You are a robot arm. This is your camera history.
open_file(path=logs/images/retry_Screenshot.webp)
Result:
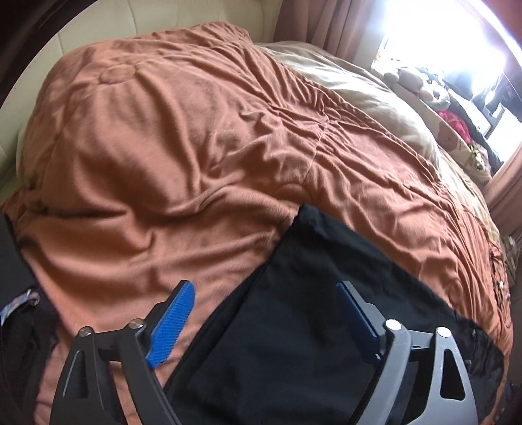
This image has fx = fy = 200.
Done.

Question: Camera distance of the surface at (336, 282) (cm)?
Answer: ~20.2 centimetres.

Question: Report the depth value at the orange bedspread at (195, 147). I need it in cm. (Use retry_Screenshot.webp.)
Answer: ~22.1 centimetres.

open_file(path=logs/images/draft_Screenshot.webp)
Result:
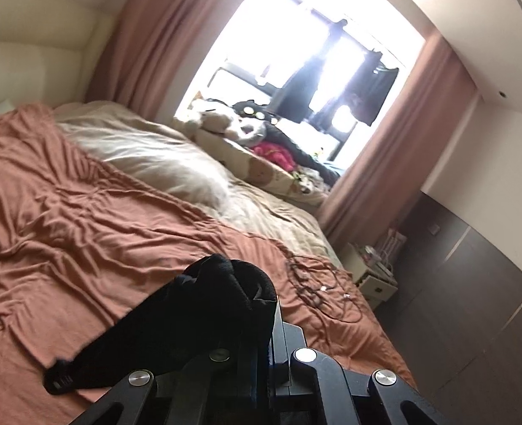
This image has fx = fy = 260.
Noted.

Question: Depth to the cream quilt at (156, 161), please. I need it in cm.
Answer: ~97.4 centimetres.

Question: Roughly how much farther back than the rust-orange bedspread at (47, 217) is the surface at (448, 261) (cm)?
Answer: ~100.8 centimetres.

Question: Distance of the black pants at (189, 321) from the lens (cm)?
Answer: ~10.3 centimetres.

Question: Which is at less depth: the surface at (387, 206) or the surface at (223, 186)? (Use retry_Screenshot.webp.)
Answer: The surface at (223, 186).

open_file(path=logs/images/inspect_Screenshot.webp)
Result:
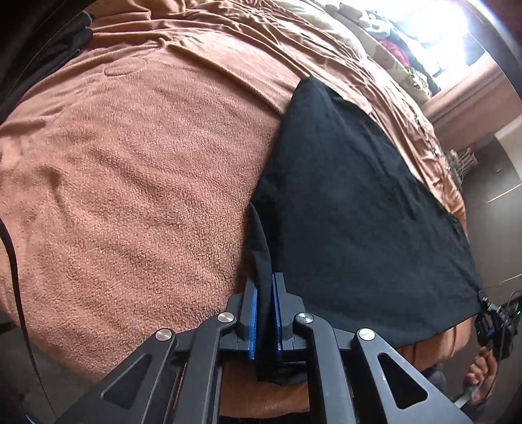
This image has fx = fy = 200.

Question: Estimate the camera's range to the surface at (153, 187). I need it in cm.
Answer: ~11.4 centimetres.

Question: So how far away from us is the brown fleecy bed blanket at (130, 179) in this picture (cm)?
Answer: ~11.0 centimetres.

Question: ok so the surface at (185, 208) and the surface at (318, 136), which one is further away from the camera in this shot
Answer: The surface at (318, 136).

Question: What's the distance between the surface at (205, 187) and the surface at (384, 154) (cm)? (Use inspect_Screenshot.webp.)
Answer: ~22.7 centimetres.

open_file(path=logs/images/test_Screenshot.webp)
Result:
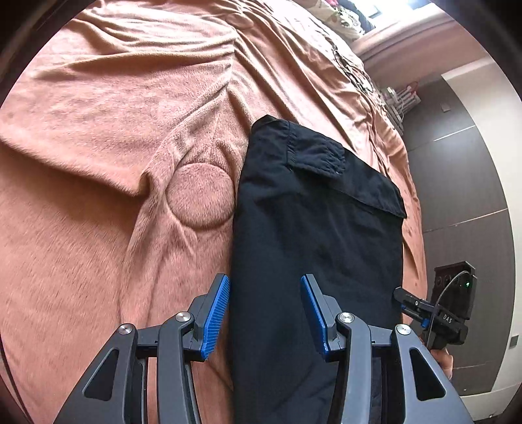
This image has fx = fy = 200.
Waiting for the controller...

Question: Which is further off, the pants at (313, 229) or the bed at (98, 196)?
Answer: The pants.

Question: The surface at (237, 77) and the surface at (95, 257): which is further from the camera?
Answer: The surface at (237, 77).

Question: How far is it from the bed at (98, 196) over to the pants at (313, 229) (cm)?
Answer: ~15.9 centimetres.

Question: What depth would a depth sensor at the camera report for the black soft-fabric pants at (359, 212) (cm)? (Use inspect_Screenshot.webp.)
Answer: ~17.2 centimetres.

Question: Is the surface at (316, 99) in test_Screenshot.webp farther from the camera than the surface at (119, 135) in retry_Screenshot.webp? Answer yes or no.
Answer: Yes.

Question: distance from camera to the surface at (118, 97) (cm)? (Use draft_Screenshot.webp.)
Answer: ~124.6 centimetres.

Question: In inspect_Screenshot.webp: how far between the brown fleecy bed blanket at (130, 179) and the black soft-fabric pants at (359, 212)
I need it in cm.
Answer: ~18.9 centimetres.

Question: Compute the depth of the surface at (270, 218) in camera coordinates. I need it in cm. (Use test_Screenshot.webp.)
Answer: ~14.5 centimetres.

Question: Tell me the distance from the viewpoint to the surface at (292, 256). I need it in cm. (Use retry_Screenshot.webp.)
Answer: ~21.3 centimetres.

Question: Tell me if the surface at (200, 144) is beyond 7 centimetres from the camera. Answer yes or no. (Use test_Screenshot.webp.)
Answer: Yes.

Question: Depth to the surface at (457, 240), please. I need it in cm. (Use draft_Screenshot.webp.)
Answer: ~148.2 centimetres.

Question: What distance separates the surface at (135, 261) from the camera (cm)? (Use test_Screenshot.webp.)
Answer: ~9.9 centimetres.

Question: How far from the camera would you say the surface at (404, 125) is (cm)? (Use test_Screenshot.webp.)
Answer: ~129.9 centimetres.

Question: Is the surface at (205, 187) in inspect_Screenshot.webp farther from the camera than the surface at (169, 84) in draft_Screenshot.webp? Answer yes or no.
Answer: No.

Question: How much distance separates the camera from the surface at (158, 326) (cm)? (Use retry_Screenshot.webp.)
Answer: ~6.9 centimetres.

